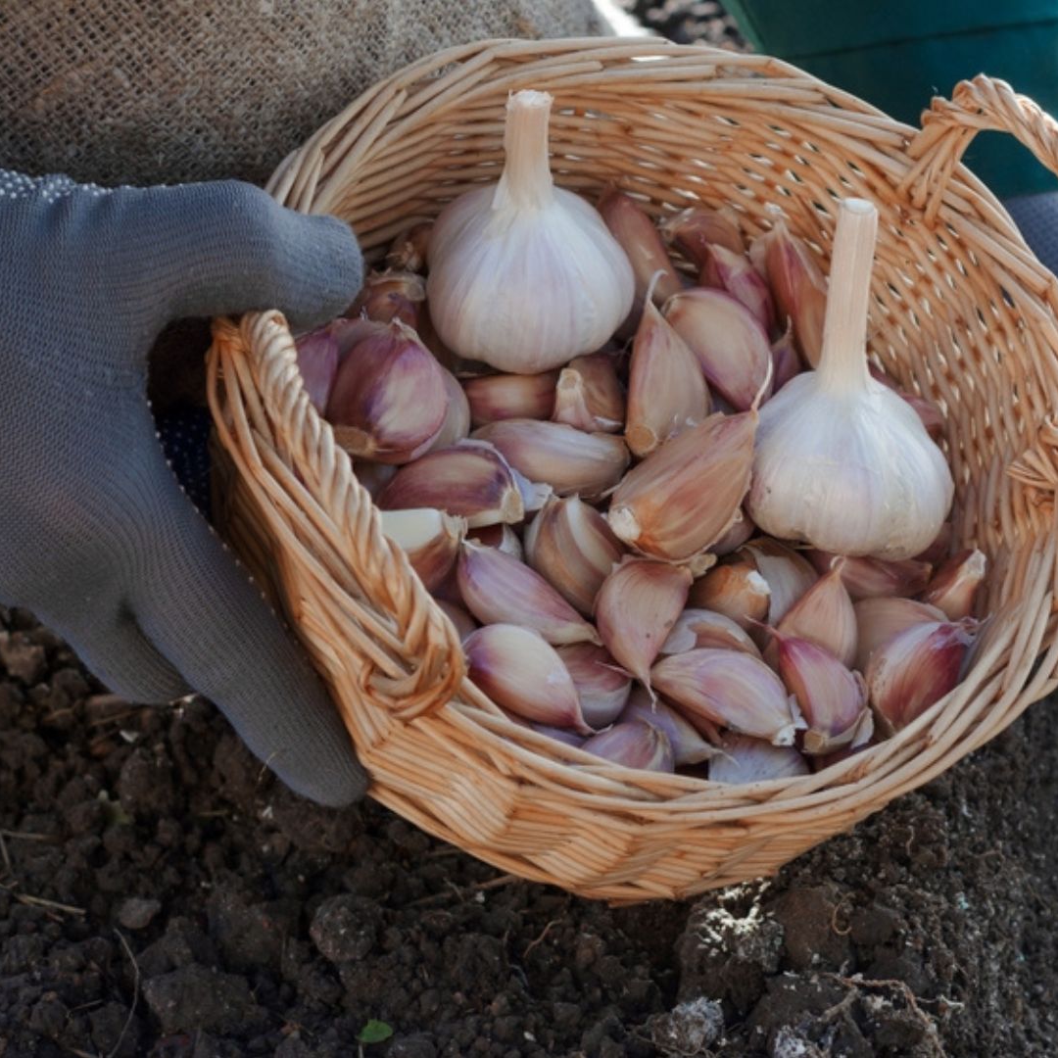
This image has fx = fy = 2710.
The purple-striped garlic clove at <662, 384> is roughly 2.0 cm across.
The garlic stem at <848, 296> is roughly 1.0 cm across.
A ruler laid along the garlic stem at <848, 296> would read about 4.9 cm.
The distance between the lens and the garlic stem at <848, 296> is 68.2 cm.
